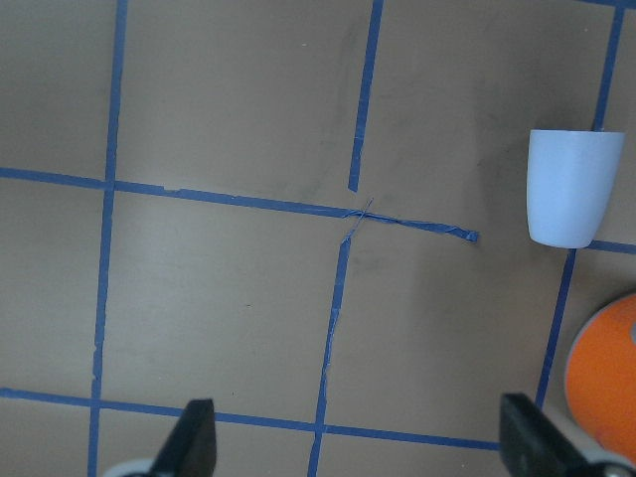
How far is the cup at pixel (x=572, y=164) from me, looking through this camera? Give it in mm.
404
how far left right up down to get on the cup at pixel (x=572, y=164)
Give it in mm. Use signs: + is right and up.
+208, +98
